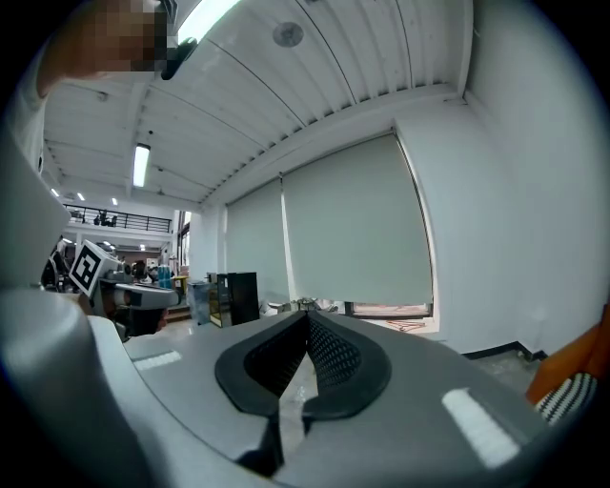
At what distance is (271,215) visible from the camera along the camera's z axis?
2.343 meters

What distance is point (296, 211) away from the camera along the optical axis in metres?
2.047

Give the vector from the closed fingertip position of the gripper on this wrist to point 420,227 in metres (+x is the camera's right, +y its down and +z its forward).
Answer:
(1.123, -0.183, 1.071)

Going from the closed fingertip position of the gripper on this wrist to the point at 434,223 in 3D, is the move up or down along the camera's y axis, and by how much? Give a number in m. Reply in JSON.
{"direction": "up", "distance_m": 0.201}

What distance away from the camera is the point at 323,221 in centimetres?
179.2

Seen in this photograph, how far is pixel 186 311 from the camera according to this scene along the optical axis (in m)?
2.652

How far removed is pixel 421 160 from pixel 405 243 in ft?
2.721

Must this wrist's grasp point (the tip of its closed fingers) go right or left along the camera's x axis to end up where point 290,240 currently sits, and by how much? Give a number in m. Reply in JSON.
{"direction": "left", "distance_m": 0.223}

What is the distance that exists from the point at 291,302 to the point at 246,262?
134.4 cm

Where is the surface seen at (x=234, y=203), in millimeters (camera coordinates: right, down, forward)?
(-1635, -856, 3056)

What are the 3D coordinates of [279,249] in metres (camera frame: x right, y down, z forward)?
(-0.406, 0.133, 2.194)

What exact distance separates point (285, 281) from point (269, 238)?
29.69 inches

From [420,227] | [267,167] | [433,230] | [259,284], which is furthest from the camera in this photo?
[259,284]

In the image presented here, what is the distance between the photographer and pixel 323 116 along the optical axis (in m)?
1.532

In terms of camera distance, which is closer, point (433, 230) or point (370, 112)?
point (433, 230)

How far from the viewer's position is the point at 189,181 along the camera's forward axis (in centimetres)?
250.3

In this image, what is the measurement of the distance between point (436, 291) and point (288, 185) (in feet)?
7.545

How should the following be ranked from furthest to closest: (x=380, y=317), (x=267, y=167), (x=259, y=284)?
(x=259, y=284)
(x=267, y=167)
(x=380, y=317)

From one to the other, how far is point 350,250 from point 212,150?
101.12 inches

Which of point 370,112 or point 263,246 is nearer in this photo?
point 370,112

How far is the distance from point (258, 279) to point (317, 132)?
8.003 ft

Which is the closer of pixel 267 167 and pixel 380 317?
pixel 380 317

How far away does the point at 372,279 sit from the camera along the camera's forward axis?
141.9cm

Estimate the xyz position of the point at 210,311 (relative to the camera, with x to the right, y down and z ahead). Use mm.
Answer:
(-1987, 1465, 2481)

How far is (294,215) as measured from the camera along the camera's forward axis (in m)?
2.061

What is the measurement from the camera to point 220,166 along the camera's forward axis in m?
2.287

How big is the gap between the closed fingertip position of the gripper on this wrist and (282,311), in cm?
194.2
